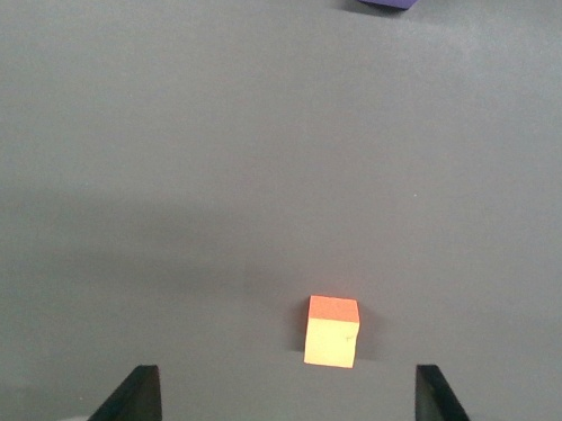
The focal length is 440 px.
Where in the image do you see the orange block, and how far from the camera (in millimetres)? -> (332, 332), 508 millimetres
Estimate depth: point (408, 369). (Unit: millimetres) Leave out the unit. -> 577
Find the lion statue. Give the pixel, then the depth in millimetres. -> Not in view
